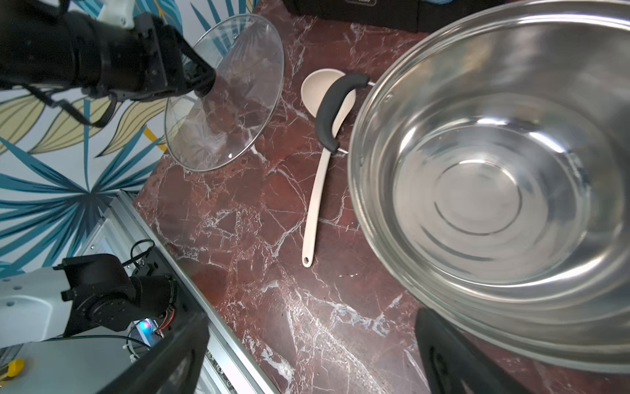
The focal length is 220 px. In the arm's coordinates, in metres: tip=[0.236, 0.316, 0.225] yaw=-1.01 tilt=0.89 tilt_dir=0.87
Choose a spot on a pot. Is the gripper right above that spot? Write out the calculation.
Pot: at (489, 159)
Spot straight below the gripper: (370, 296)
Offset right in the image ≈ 0.157 m
Offset up in the image ≈ 0.148 m
Image right, in the arm's axes = (cos(yaw), sin(yaw)) = (cos(-1.01), sin(-1.01)) = (0.532, -0.847)
Image up, in the arm's axes = (-sin(yaw), cos(yaw)) = (0.847, 0.532)
Move = offset right · image right + offset up · image up = 0.157 · (0.532, -0.847) + 0.148 · (0.847, 0.532) = (0.209, -0.054) m
Target = tip + move = (0.236, 0.316) + (0.209, -0.054) = (0.445, 0.262) m
Length of the move = √(0.209² + (-0.054)²) = 0.216 m
Lined up (within 0.02 m)? 0.216 ≥ 0.02, so no
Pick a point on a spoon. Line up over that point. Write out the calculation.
Spoon: at (316, 84)
Spot straight below the gripper: (370, 296)
Offset right in the image ≈ -0.048 m
Offset up in the image ≈ 0.281 m
Image right, in the arm's axes = (cos(yaw), sin(yaw)) = (cos(-1.01), sin(-1.01)) = (0.532, -0.847)
Image up, in the arm's axes = (-sin(yaw), cos(yaw)) = (0.847, 0.532)
Move = offset right · image right + offset up · image up = -0.048 · (0.532, -0.847) + 0.281 · (0.847, 0.532) = (0.212, 0.190) m
Target = tip + move = (0.236, 0.316) + (0.212, 0.190) = (0.448, 0.506) m
Length of the move = √(0.212² + 0.190²) = 0.285 m
Lined up to begin with (within 0.02 m)? 0.285 ≥ 0.02, so no
